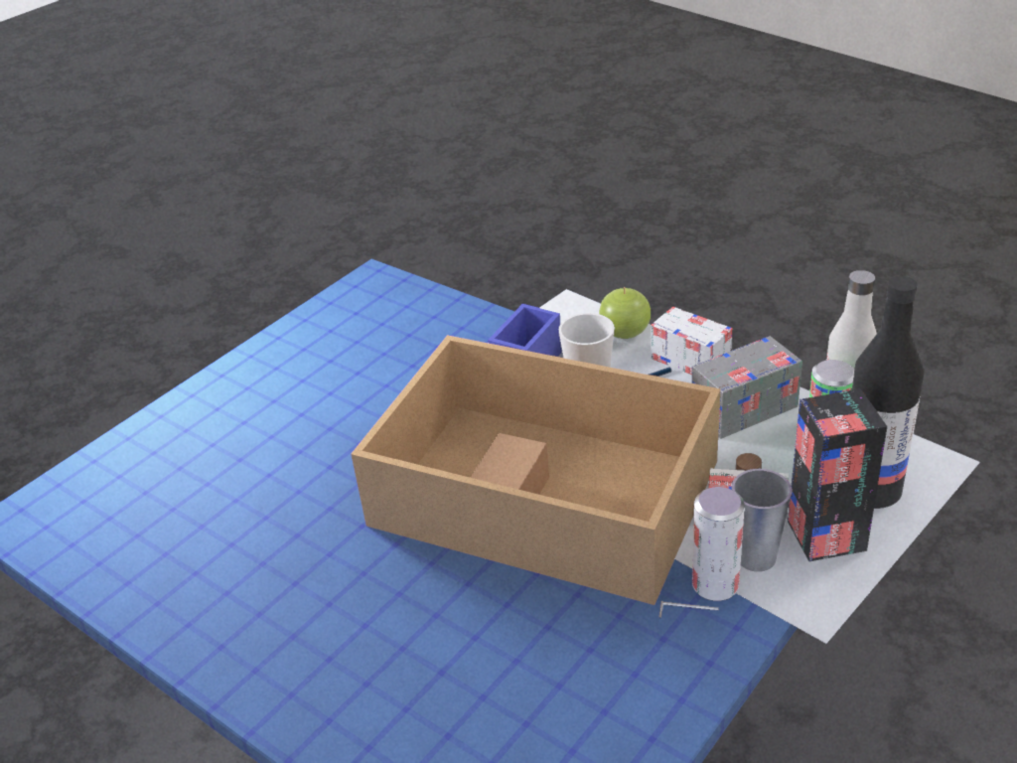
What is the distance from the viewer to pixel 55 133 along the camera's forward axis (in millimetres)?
4106

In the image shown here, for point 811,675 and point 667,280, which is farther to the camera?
point 667,280

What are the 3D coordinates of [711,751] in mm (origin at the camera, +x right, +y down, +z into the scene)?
(335, 610, 1858)

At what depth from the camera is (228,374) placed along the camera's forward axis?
170.9 centimetres

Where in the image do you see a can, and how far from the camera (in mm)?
[717,542], 1220 mm

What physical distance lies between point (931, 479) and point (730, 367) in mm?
287

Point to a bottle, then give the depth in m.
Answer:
[893, 384], 1.265 m

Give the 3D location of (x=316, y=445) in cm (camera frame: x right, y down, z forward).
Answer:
(-26.6, 8.9, 155.8)

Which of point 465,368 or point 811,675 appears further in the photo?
point 811,675

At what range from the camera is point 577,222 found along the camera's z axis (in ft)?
10.805

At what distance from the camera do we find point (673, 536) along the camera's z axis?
1.308m

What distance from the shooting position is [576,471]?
146.9 cm

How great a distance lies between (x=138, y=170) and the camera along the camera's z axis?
380.4 cm

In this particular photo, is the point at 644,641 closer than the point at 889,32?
Yes

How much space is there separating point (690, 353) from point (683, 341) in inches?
0.78

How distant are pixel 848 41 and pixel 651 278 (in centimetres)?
167.2

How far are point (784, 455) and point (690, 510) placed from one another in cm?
17.9

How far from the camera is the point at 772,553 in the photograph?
4.246 feet

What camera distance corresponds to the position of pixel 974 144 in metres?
3.487
